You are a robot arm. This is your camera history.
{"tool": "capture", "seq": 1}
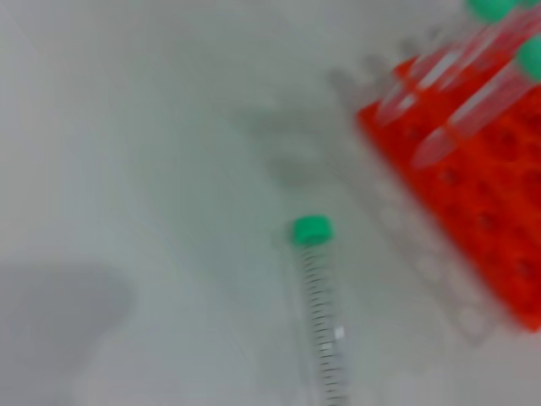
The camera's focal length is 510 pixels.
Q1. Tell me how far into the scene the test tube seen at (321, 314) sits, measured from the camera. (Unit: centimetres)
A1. 27.5 cm

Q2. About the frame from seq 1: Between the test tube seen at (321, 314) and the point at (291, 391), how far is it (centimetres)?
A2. 4.3 cm

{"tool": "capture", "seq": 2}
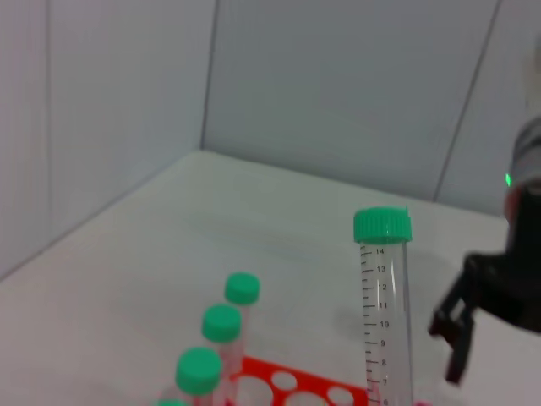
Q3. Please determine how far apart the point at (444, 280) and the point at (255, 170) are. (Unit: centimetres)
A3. 32.8 cm

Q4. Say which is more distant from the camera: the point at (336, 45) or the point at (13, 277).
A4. The point at (336, 45)

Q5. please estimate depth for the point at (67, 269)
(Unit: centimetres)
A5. 48.1 cm

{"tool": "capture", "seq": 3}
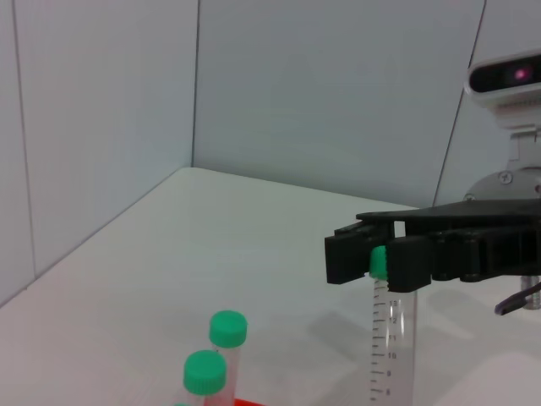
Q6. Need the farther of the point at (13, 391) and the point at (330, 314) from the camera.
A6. The point at (330, 314)

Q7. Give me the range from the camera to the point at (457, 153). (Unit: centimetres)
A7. 75.3 cm

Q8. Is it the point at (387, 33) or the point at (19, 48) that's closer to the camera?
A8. The point at (19, 48)

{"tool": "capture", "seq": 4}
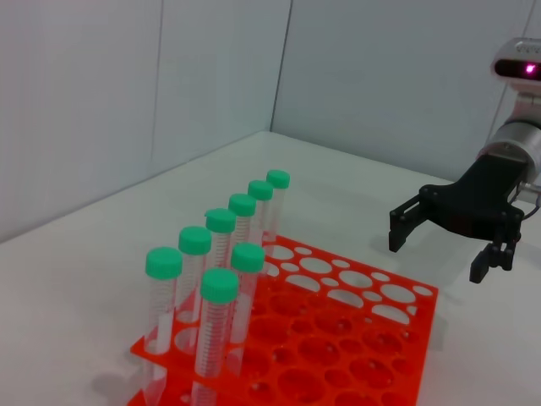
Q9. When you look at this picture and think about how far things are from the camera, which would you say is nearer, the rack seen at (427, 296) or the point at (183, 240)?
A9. The point at (183, 240)

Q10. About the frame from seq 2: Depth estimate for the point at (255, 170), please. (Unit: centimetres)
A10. 78.5 cm

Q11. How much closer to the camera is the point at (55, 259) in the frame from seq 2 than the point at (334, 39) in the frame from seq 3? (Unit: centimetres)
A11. 22.7 cm

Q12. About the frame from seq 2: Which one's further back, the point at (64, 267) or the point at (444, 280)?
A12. The point at (444, 280)

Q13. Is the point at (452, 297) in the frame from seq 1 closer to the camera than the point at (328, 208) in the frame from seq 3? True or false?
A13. True

